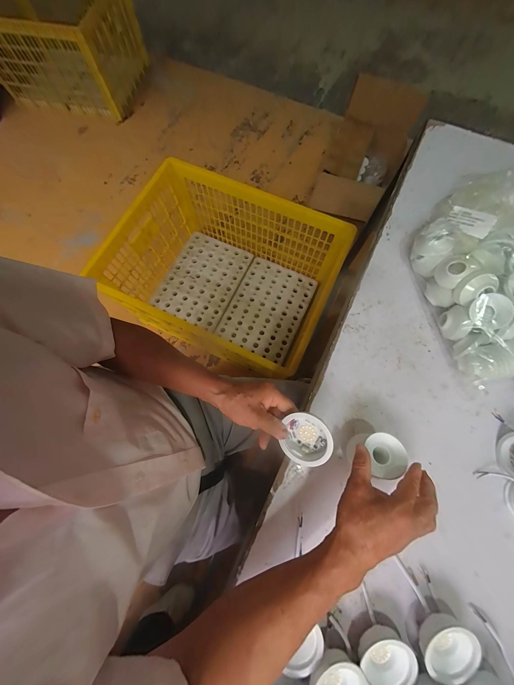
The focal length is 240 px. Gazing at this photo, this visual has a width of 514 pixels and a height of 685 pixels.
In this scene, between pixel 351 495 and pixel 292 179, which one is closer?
pixel 351 495

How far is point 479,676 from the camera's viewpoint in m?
0.296

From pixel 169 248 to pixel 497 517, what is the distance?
1427 mm

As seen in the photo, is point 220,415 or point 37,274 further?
point 220,415

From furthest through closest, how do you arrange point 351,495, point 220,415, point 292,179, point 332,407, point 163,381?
point 292,179, point 220,415, point 332,407, point 163,381, point 351,495

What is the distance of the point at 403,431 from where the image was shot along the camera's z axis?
398 mm

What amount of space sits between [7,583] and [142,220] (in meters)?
1.102

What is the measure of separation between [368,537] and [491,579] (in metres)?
0.274

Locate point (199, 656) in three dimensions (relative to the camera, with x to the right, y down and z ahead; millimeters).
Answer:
(-58, 316, 239)

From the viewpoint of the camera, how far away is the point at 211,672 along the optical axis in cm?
22.4

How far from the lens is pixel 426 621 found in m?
0.312

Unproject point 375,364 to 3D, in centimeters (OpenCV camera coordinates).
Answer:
(21.2, 3.9, 42.5)

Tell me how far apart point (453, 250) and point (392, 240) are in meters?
0.115

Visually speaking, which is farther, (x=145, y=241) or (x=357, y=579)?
(x=145, y=241)

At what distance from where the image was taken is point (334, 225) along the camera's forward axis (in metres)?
0.924

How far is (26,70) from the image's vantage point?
1.398 meters

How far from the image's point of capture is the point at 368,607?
0.332 meters

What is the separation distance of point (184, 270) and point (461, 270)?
1.204 m

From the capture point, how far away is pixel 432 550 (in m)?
0.353

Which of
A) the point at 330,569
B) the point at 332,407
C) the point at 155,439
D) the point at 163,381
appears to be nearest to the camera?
the point at 330,569

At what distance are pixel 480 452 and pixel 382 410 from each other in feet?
0.536

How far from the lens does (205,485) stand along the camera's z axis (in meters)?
0.410

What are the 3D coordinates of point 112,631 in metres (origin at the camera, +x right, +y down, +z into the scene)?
(-0.130, 0.261, 0.215)
